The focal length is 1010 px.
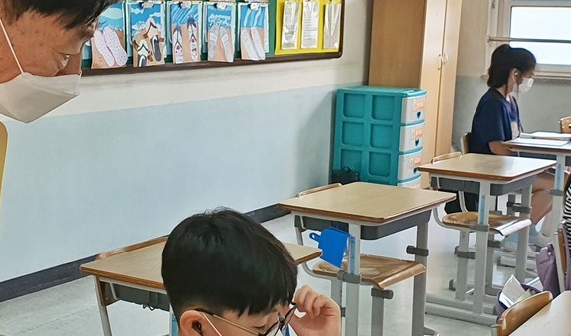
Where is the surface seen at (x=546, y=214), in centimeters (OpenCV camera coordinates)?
(153, 27, 598)

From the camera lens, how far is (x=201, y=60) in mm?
6051

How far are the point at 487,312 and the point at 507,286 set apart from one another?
7.75ft

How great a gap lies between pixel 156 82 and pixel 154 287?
3.08 metres

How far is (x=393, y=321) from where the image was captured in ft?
15.6

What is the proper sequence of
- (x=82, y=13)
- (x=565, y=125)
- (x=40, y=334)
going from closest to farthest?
(x=82, y=13), (x=40, y=334), (x=565, y=125)

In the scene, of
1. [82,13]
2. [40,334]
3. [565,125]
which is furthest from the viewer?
[565,125]

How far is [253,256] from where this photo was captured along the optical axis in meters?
1.49

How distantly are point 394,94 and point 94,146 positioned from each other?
115 inches

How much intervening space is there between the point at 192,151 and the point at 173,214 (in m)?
0.41

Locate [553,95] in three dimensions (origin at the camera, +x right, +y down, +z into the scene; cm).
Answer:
(226, -61, 867)

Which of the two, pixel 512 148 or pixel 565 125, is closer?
pixel 512 148

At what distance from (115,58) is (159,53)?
393mm

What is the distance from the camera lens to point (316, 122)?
297 inches

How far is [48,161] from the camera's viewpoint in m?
5.02

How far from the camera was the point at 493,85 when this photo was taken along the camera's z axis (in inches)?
237

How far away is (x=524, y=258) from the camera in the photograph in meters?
5.35

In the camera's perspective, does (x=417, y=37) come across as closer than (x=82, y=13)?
No

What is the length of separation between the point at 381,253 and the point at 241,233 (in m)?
4.57

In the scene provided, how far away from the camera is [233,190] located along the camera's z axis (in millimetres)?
6579

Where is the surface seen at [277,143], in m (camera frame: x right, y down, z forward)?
(-0.06, -0.17, 7.02)

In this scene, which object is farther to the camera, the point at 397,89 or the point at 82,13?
the point at 397,89

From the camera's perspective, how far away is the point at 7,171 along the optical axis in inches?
186
